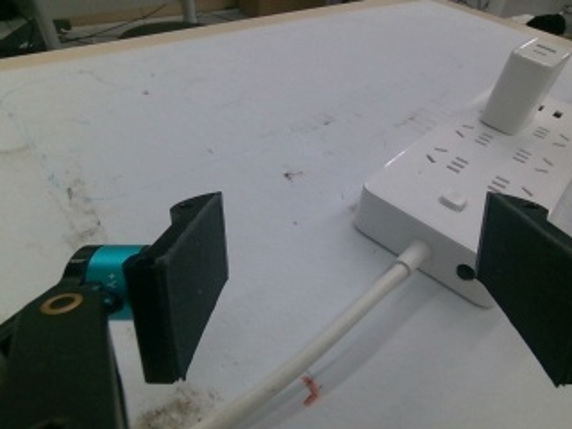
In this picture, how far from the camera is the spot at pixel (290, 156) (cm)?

It's roughly 27.0 cm from the lens.

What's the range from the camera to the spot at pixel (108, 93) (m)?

Depth: 0.322 m.

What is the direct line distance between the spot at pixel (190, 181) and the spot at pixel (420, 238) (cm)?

The distance is about 14.2 cm.

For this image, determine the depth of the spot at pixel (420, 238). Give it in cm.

Roughly 18.7 cm from the viewpoint.

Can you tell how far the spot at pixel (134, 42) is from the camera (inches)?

Roughly 15.9 in.

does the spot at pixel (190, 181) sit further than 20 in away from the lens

nope

